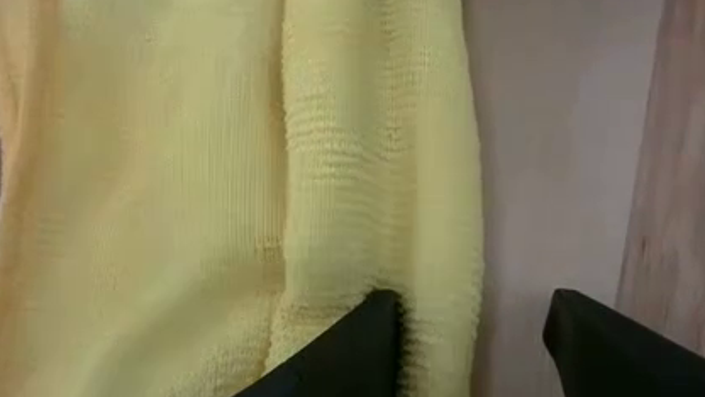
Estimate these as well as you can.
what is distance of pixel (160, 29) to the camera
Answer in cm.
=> 12.8cm
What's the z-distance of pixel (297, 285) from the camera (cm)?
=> 10.7cm
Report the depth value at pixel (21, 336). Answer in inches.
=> 4.8in
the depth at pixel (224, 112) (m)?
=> 0.119m
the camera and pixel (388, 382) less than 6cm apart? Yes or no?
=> no
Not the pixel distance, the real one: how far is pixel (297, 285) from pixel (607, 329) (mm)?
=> 57mm
